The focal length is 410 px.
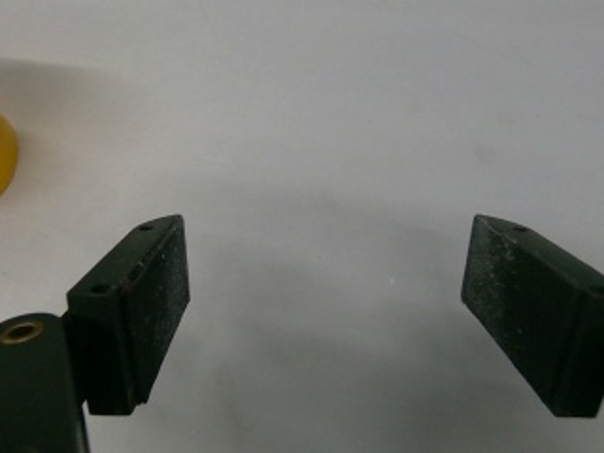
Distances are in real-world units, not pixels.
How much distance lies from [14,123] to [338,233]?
145 mm

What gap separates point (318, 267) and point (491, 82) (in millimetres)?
103

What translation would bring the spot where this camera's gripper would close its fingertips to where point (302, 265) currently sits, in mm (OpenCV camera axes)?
(-6, 6, 17)

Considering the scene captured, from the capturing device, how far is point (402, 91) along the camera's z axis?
16.2cm

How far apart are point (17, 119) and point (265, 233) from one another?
123 millimetres

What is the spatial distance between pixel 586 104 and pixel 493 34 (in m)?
0.048

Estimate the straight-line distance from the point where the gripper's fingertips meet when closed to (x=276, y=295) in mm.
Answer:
24

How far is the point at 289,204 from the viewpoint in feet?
0.461

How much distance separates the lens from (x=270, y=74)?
0.564 feet

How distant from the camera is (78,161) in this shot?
0.514 ft

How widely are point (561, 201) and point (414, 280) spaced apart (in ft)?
0.186

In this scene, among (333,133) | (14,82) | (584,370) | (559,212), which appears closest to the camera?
(584,370)

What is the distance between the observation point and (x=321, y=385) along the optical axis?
0.112 metres

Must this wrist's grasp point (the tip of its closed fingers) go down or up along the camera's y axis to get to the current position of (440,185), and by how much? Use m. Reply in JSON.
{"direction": "up", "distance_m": 0.020}

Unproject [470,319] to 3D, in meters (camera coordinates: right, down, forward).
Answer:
(0.048, 0.027, 0.118)

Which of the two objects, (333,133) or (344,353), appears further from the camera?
(333,133)

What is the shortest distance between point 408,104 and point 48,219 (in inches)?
5.51

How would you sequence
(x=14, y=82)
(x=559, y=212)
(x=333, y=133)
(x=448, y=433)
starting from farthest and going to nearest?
1. (x=14, y=82)
2. (x=333, y=133)
3. (x=559, y=212)
4. (x=448, y=433)

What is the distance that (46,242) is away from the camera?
5.50 inches

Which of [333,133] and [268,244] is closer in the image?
[268,244]

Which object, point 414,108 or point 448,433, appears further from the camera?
point 414,108

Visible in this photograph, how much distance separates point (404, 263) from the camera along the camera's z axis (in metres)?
0.128

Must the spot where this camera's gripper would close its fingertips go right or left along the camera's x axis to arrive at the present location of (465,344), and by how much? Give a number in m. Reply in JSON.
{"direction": "right", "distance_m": 0.039}

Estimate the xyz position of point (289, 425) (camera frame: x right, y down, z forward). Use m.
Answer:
(-0.003, 0.052, 0.108)

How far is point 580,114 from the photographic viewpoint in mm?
151

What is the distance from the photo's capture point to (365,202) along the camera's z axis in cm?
13.9

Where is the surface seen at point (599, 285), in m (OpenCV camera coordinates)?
(0.049, 0.010, 0.069)
